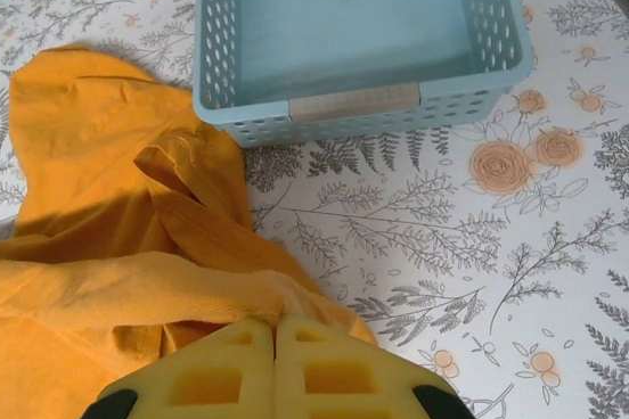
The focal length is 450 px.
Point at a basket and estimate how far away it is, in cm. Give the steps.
Pixel: (356, 111)
Opposite edges: (197, 20), (521, 20)
Span in pixels = 521 - 197 = 324 px
Real span ≈ 21.2 cm
Depth = focal length * real span / span in pixels = 450 * 21.2 / 324 = 29.4 cm
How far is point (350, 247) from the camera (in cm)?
32.3
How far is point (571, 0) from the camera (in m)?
0.346
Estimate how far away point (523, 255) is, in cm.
29.4
